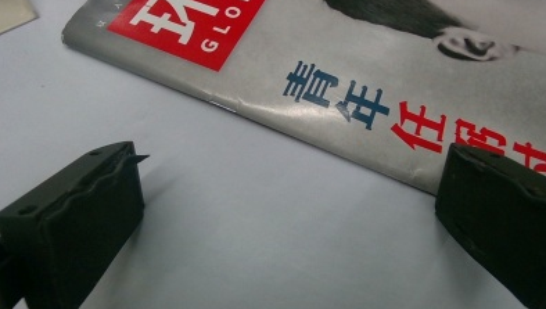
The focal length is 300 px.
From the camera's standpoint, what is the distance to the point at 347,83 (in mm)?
112

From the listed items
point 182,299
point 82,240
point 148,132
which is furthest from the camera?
point 148,132

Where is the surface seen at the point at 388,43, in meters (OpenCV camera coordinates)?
(0.046, -0.044, 0.120)

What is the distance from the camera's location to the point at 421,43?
12.1cm

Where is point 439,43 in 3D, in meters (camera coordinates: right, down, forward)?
(0.067, -0.045, 0.121)

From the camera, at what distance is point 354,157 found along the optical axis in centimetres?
10.2

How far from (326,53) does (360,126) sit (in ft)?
0.110

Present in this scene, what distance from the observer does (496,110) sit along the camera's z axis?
11.0cm

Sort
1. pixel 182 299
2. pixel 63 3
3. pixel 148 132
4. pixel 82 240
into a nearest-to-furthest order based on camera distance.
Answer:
1. pixel 82 240
2. pixel 182 299
3. pixel 148 132
4. pixel 63 3

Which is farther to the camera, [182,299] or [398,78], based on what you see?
[398,78]

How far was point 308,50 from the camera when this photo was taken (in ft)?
0.386

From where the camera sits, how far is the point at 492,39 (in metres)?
0.123

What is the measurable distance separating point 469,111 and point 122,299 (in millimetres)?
130

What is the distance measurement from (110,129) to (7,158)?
3.4 centimetres

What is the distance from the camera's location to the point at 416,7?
0.128m

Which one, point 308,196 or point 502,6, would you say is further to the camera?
point 502,6

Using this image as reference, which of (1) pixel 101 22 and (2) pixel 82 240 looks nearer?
(2) pixel 82 240

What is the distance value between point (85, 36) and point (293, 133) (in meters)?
0.092

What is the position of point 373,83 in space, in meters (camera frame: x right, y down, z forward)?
(0.037, -0.026, 0.113)

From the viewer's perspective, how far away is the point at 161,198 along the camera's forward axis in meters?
0.096

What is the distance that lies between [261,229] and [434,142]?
66mm

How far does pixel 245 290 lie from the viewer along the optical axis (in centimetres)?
8.6

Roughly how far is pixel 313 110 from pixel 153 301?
79 mm
